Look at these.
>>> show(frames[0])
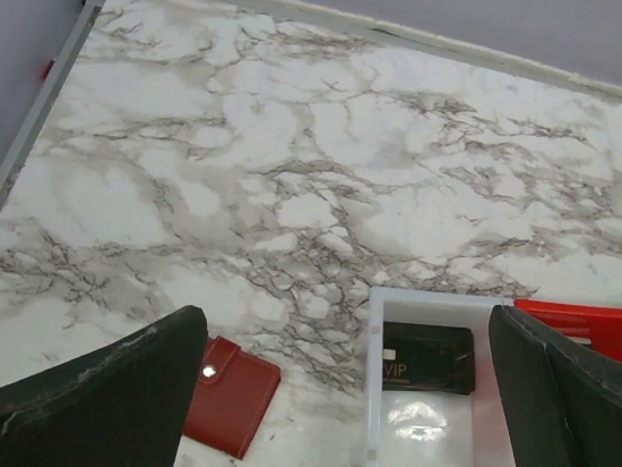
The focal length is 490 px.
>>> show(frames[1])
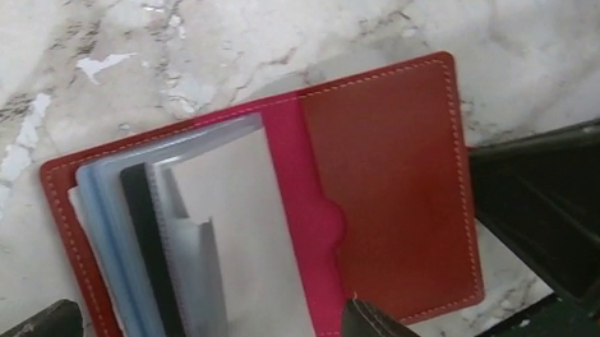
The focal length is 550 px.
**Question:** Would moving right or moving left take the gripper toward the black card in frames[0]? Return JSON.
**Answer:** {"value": "right"}

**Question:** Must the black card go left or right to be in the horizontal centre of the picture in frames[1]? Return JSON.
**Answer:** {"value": "right"}

